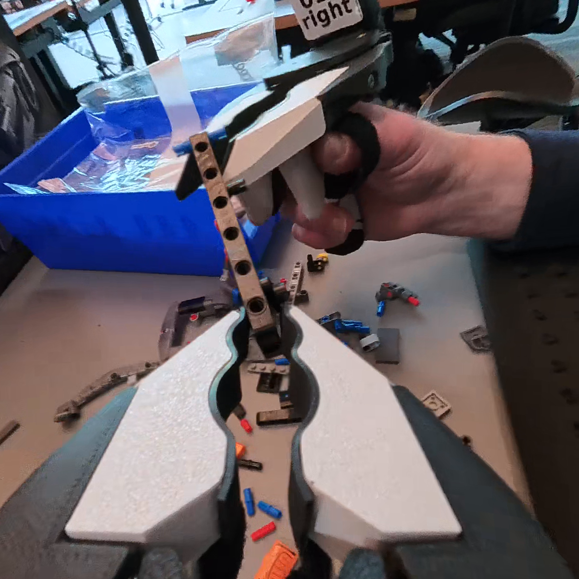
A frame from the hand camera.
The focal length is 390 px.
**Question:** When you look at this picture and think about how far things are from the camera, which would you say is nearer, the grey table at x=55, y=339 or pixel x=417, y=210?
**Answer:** pixel x=417, y=210

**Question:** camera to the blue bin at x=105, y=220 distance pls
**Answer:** 36.6 centimeters

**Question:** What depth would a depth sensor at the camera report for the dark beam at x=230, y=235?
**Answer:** 15.1 centimeters

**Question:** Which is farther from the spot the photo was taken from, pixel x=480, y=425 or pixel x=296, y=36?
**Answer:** pixel x=296, y=36

